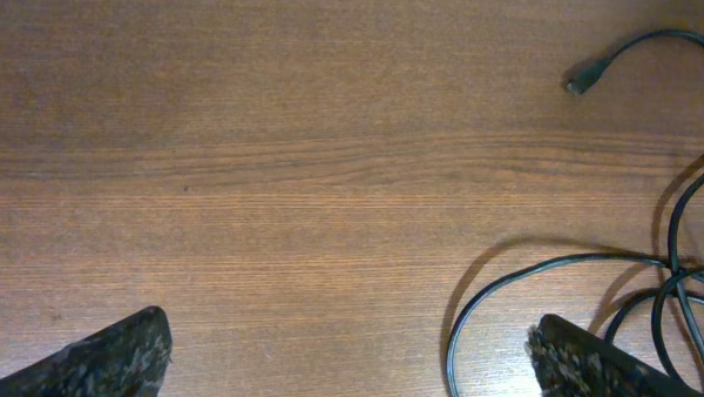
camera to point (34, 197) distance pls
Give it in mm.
The camera is 276 mm from point (34, 197).

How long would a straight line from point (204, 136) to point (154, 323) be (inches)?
I'd say 8.9 in.

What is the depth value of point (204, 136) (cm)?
Roughly 29.1 cm.

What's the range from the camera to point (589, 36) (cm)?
Roughly 32.8 cm from the viewpoint.

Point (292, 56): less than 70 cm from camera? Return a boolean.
True

